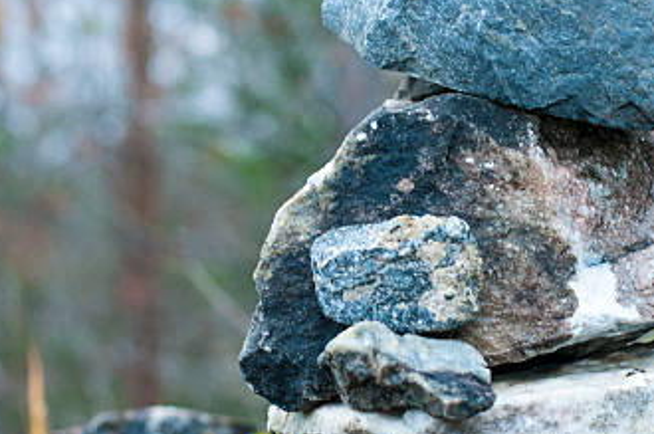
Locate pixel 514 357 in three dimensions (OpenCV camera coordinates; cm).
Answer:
(60, 45, 331)

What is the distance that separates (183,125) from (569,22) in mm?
9601

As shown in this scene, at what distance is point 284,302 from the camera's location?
133 inches

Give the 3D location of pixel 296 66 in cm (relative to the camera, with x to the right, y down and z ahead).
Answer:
(-39, -193, 1318)

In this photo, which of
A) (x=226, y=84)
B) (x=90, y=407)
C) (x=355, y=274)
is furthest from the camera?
(x=90, y=407)

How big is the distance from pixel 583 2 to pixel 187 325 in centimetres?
1535

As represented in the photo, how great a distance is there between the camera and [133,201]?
529 inches

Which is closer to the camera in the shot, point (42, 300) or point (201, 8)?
point (201, 8)

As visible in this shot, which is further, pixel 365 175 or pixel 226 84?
pixel 226 84

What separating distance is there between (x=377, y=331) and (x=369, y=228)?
0.35 meters

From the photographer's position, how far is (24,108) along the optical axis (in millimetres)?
16299

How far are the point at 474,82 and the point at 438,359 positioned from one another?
92 cm

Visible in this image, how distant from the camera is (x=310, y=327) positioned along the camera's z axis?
338cm

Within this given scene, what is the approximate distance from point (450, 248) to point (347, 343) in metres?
0.44

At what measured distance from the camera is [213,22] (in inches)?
547

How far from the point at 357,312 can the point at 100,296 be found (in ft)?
54.3

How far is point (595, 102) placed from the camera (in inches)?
127

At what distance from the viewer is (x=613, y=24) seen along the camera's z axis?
10.4ft

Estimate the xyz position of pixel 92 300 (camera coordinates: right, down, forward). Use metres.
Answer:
(-4.25, 1.51, 18.90)

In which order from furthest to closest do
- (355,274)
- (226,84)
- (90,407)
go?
(90,407) > (226,84) > (355,274)

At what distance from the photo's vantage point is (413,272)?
3.11 meters

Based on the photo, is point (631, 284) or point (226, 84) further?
point (226, 84)

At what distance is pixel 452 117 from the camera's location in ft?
10.9
